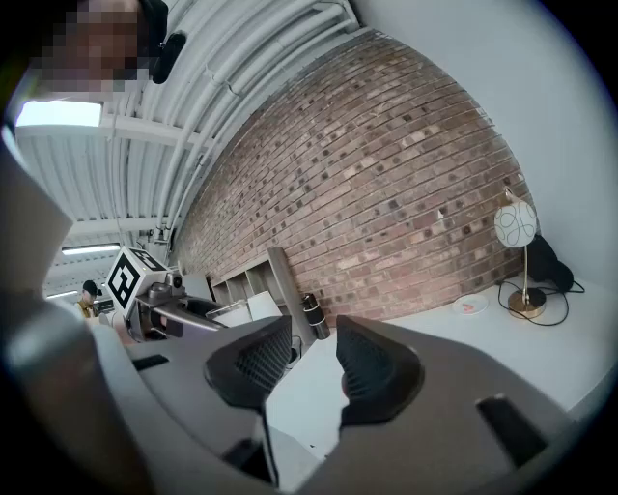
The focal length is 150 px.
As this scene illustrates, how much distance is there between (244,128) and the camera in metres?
1.044

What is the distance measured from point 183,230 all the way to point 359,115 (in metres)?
2.869

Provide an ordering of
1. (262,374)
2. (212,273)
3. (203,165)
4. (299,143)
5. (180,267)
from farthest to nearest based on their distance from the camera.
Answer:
1. (180,267)
2. (212,273)
3. (203,165)
4. (299,143)
5. (262,374)

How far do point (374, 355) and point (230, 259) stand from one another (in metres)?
1.455

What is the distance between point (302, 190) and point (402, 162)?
1.760 feet

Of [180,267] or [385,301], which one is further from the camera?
[180,267]

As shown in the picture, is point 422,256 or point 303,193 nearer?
point 422,256

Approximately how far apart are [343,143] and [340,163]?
4.59 inches

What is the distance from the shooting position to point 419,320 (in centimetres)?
52.1

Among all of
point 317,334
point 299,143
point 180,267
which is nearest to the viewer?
point 317,334

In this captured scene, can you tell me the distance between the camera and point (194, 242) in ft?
5.748

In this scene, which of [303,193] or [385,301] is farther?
[303,193]

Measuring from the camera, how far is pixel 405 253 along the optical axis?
1.948ft

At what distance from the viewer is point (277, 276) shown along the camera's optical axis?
31.45 inches

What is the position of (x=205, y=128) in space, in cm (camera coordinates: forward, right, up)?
(92.9, -98.1, 106.8)

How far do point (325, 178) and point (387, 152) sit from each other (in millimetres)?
335

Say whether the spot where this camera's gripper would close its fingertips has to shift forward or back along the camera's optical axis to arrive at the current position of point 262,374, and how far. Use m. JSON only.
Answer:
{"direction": "back", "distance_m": 0.042}

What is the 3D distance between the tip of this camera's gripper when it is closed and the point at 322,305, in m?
0.787

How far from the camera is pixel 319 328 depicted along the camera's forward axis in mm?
717

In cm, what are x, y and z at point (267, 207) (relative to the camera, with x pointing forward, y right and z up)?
(96.1, -31.0, 26.3)

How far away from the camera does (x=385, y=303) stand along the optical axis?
2.138ft

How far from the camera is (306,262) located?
2.790ft

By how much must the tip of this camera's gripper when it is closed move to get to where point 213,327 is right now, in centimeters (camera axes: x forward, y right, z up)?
(2.4, -10.2, -3.6)

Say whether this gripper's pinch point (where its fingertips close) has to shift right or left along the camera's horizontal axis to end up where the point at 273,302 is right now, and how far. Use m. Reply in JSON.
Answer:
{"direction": "left", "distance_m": 0.199}

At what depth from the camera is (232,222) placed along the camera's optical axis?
119.6 cm

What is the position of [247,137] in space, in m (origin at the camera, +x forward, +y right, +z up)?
(1.027, -0.563, 0.927)

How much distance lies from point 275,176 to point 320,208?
408 mm
